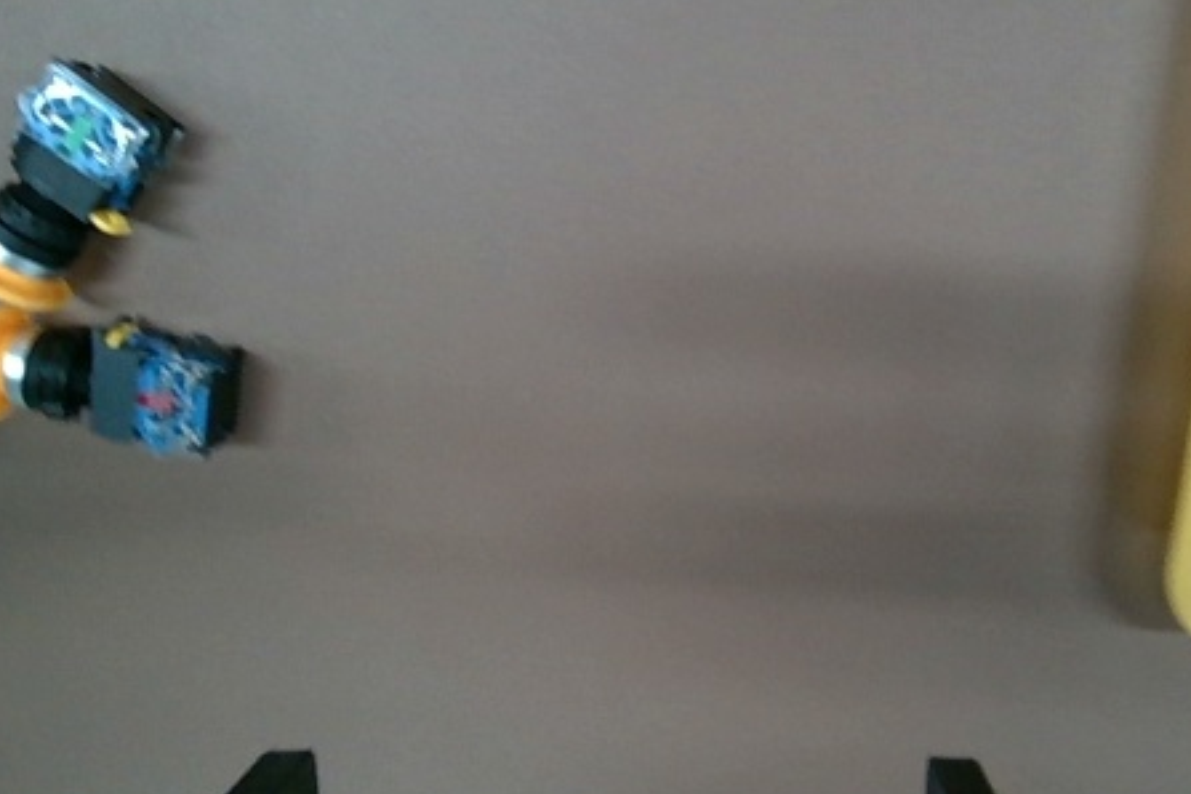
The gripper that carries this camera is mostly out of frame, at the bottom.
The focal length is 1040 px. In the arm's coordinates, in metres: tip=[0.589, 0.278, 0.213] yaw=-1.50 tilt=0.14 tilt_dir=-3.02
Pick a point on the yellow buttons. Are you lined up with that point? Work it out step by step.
Yellow buttons: at (59, 163)
Going straight down, the gripper lands at: (658, 417)
Gap right in the picture: about -0.185 m
Gap up in the picture: about 0.093 m
Picture right, in the arm's axes = (cos(yaw), sin(yaw)) = (cos(-1.50), sin(-1.50)) = (0.071, -0.997)
Picture up, in the arm's axes = (-sin(yaw), cos(yaw)) = (0.997, 0.071)
Move = gap right * picture right + gap up * picture up = -0.185 * (0.071, -0.997) + 0.093 * (0.997, 0.071) = (0.080, 0.191) m
Target = tip + move = (0.589, 0.278) + (0.080, 0.191) = (0.669, 0.469) m
Length of the move = sqrt(0.080^2 + 0.191^2) = 0.207 m
Lined up (within 0.02 m)? 0.207 >= 0.02, so no
